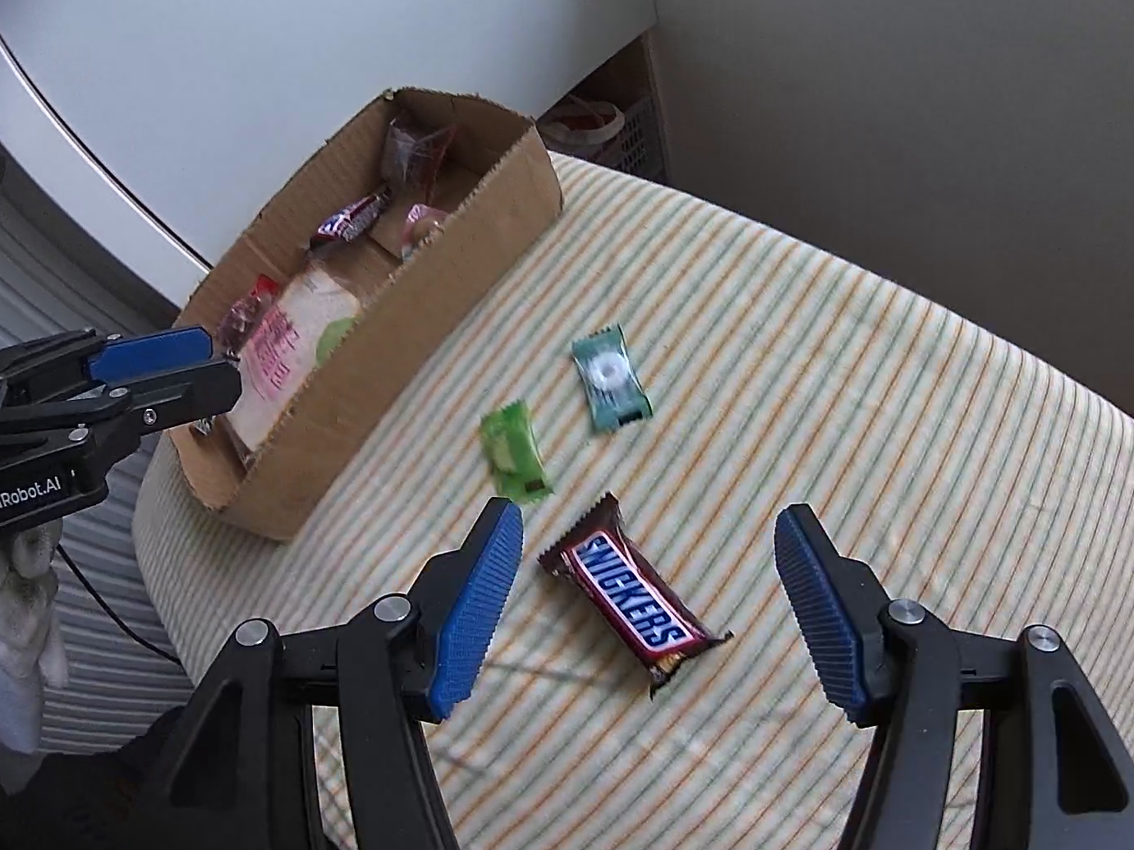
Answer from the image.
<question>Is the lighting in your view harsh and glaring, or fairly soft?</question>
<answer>Fairly soft</answer>
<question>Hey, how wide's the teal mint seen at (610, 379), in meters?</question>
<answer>about 0.024 metres</answer>
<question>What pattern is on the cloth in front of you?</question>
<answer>Thin coloured stripes</answer>
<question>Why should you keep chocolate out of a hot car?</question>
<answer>It would melt</answer>
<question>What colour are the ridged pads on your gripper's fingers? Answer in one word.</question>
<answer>Blue</answer>
